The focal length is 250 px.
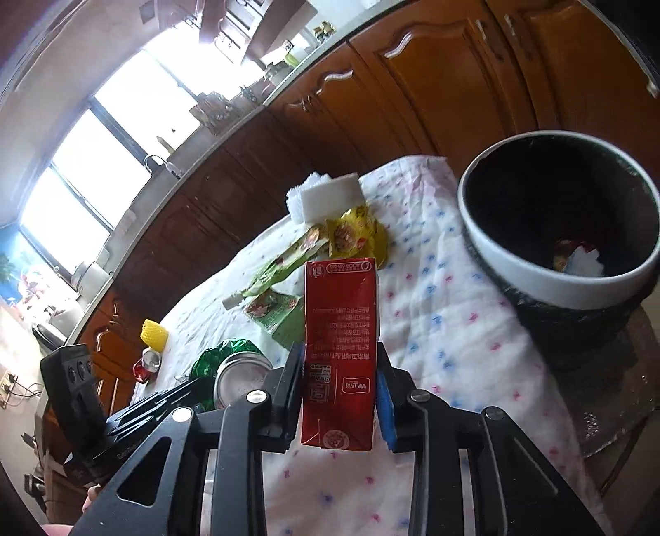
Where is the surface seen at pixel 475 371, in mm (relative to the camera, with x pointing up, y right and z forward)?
(-53, 84, 130)

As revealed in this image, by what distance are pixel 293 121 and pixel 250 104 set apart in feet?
1.93

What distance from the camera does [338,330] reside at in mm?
105

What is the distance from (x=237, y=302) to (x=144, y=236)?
1.36 metres

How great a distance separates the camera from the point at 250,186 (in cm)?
136.2

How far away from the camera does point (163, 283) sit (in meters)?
1.29

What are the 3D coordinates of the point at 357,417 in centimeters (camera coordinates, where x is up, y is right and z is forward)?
(-5.6, 0.9, 9.5)

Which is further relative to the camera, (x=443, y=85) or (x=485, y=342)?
(x=443, y=85)

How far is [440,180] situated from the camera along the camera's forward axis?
0.918 ft

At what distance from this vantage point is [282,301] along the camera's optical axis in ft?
0.84

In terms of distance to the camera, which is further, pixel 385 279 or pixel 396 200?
pixel 396 200

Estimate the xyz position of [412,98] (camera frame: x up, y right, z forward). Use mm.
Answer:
(548, 228, 582)

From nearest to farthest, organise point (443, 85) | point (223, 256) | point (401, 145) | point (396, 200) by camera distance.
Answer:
point (396, 200)
point (443, 85)
point (401, 145)
point (223, 256)

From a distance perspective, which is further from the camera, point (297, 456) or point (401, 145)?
point (401, 145)

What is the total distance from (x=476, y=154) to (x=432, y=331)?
693mm

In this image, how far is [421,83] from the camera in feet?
1.66

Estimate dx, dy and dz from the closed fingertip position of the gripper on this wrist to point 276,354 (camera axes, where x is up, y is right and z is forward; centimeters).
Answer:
(-3.8, -6.2, 12.5)

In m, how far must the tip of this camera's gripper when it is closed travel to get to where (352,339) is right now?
0.03

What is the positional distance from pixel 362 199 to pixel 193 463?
11.51 inches

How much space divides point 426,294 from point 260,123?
1.50 meters

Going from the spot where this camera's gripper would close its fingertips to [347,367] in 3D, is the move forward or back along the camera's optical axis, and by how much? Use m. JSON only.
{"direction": "back", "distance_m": 0.029}

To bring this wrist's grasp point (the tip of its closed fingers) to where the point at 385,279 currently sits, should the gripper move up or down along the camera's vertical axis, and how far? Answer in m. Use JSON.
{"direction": "up", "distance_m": 0.040}

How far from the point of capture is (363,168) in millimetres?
1163

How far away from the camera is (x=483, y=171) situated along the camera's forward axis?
0.657 feet

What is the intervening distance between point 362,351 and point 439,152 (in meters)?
0.83

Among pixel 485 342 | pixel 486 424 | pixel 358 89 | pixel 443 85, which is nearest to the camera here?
pixel 486 424

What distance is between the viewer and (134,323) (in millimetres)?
1066
